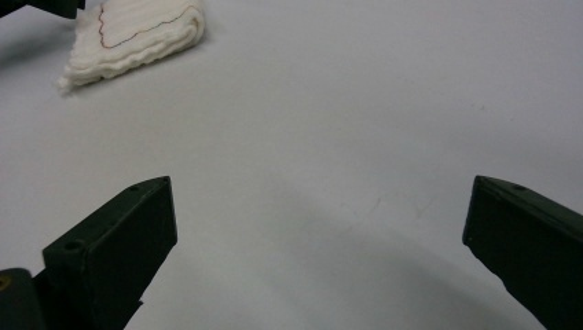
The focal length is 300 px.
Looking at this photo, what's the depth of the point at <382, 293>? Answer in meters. 0.118 m
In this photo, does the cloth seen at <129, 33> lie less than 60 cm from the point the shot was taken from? yep
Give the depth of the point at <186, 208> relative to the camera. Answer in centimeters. 16.5 cm
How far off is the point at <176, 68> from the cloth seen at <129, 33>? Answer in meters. 0.074 m
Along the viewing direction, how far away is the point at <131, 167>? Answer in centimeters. 19.4 cm
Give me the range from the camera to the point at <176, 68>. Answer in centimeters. 25.5 cm
